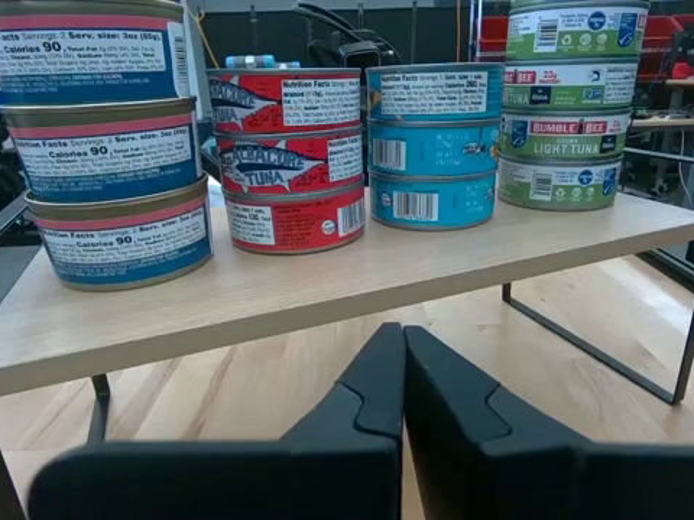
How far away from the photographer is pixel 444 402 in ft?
0.232

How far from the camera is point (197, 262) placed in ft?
0.802

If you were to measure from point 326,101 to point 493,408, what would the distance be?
20.1 cm

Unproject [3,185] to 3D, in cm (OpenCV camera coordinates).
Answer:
(-55.6, -12.0, 76.9)

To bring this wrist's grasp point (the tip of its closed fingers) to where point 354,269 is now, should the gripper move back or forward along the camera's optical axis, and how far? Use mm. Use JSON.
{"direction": "forward", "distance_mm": 128}

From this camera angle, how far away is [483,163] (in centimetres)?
27.5

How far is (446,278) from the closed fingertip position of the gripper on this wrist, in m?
0.120

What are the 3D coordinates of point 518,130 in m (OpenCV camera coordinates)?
(0.115, -0.087, 0.311)

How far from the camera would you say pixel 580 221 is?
289 mm

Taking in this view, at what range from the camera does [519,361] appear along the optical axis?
39.9cm

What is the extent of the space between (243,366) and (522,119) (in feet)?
0.980

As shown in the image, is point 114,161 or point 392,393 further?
point 114,161

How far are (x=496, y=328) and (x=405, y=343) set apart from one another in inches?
15.27

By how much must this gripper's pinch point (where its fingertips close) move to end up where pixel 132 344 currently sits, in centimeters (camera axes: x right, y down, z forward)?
(-9.6, 1.3, 7.2)

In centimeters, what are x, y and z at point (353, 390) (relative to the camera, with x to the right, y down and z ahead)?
(0.1, 2.0, 7.1)

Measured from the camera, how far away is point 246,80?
0.743 feet

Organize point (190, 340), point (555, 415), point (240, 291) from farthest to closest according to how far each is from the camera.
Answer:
point (555, 415)
point (240, 291)
point (190, 340)

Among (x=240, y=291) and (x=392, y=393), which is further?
(x=240, y=291)

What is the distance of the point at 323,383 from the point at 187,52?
0.261 m

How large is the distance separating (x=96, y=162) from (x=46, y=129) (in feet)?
0.071

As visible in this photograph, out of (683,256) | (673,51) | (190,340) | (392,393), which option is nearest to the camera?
(392,393)

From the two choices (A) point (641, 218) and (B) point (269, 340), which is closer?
(A) point (641, 218)

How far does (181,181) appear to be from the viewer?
226mm

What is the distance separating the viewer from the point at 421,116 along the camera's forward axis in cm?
26.0

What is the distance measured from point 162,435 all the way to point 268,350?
122 millimetres

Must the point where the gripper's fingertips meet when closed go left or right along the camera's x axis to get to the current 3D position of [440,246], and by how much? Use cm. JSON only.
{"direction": "right", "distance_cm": 3.8}

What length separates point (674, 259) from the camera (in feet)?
1.776
